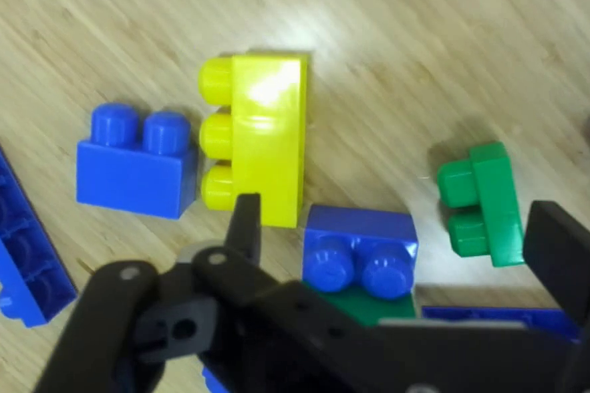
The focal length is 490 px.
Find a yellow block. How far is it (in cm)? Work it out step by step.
Position in the image: (269, 132)
Edge pixels: (200, 134), (304, 141)
Size in the image = √((304 - 200)² + (141 - 134)²) = 104 px
True size ≈ 5.9 cm
Depth = focal length × true size / size in the image = 490 × 5.9 / 104 = 27.8 cm
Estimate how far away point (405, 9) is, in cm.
26.6
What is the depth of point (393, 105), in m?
0.283
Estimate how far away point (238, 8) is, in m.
0.276
